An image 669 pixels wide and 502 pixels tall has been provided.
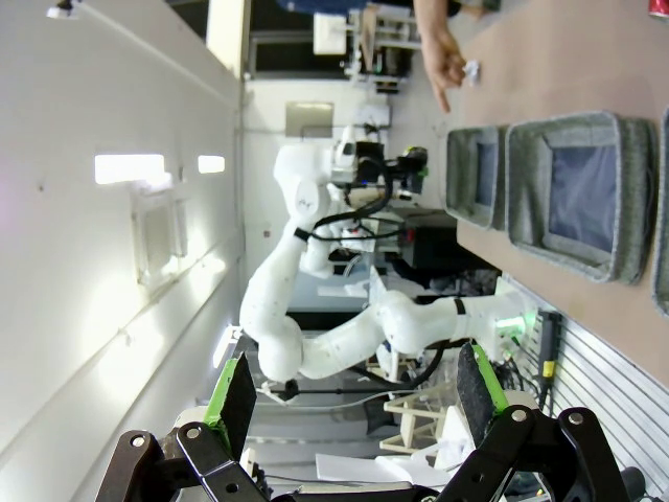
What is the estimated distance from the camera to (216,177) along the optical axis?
4.86m

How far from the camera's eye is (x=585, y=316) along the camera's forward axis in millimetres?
523

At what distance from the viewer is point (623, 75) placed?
1.261ft

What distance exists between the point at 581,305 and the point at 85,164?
2513 mm

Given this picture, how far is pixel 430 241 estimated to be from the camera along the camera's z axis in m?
2.04

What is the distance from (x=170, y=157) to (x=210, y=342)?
7.349ft

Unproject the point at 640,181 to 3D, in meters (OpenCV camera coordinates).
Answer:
(0.378, -0.096, 0.354)

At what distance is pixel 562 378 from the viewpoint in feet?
2.50

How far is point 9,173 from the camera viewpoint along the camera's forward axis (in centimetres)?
132.1

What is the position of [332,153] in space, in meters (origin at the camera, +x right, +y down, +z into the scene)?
(0.003, -0.228, 0.806)

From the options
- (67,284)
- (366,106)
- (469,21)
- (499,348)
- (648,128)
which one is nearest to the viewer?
(648,128)

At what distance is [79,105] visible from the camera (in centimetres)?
185.1

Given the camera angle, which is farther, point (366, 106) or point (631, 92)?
point (366, 106)

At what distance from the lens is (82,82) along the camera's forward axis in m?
1.83

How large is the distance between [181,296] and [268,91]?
4.16 meters

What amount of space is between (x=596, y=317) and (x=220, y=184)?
16.665 ft

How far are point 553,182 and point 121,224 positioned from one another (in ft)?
8.83

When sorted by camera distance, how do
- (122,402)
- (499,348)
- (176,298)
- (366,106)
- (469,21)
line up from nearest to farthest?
(499,348)
(122,402)
(469,21)
(176,298)
(366,106)

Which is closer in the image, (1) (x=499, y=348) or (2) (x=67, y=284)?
(1) (x=499, y=348)

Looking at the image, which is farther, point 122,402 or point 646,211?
point 122,402

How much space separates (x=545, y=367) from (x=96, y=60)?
9.255 feet

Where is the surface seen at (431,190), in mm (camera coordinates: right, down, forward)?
(1120, -774, 4189)

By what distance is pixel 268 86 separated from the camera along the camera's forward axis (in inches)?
242.09
